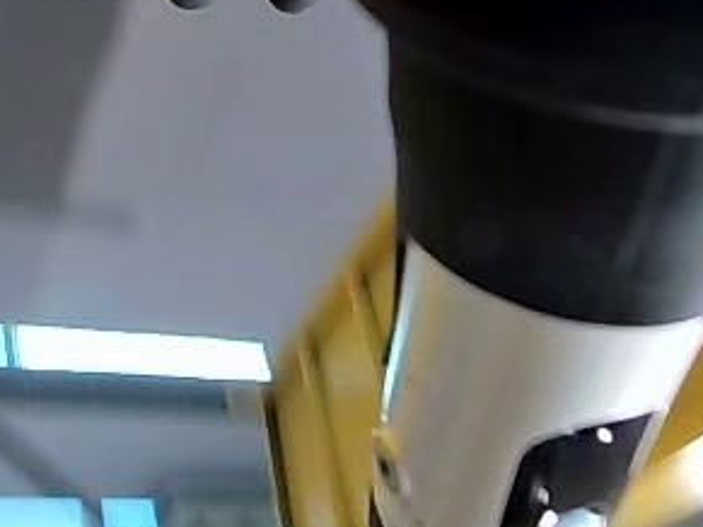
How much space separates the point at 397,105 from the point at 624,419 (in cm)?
4.3

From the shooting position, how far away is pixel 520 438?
90 mm

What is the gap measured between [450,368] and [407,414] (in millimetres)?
14

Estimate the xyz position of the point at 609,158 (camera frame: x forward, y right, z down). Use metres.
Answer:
(0.064, 0.022, -0.009)

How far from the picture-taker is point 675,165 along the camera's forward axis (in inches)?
2.47

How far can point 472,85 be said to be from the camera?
6.4 centimetres

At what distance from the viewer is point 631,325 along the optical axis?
0.075 meters

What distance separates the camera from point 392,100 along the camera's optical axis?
0.076 metres

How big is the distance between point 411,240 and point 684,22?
0.036m

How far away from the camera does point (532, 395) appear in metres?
0.084

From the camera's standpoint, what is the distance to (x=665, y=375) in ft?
0.271

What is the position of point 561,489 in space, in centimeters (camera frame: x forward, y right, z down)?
(9.6, 2.5, 2.7)

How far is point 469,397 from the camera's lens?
0.088 meters

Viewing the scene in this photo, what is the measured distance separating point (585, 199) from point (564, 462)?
0.126 feet

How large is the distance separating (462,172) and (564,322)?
0.059 feet

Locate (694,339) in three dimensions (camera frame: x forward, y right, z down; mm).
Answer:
(80, 34, 7)

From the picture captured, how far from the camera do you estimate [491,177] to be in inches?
2.74
